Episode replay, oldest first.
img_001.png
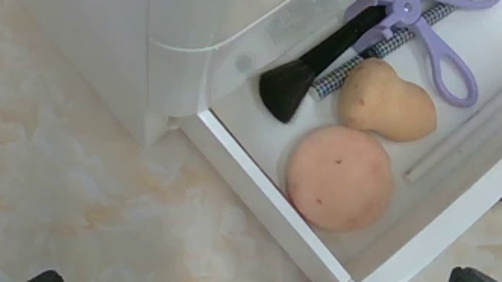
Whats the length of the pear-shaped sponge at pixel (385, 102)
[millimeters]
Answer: 54 millimeters
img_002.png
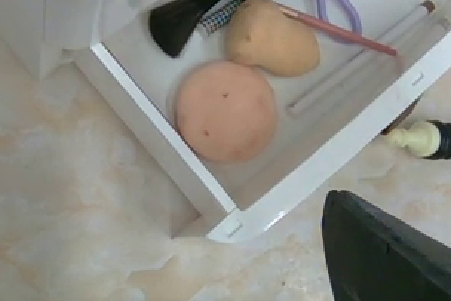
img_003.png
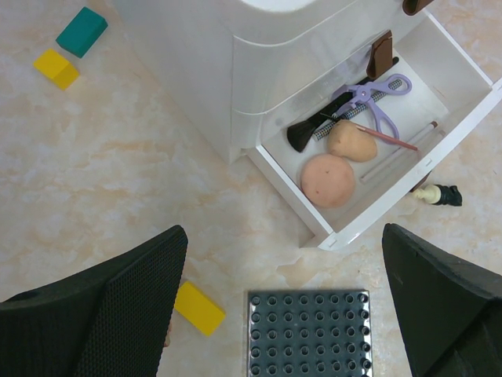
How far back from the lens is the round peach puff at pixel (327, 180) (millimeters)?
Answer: 355 millimeters
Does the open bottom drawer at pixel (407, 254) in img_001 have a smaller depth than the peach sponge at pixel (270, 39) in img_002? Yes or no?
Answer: Yes
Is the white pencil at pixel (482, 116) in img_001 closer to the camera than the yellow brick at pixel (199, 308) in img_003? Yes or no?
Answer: No
